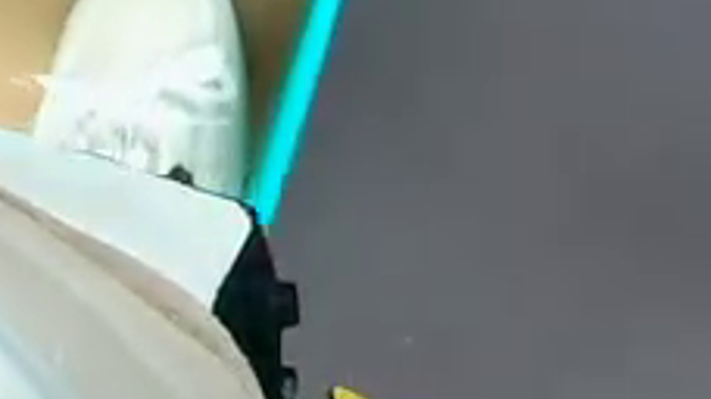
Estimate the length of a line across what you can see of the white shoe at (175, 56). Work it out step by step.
Real size ~ 9.0 cm
Edges: (66, 26), (243, 76)
Size in pixels = sqrt((243 - 66)**2 + (76 - 26)**2) = 184 px
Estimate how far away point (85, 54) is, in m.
0.300
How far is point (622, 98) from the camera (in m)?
0.396
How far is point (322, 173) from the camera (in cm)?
38.5
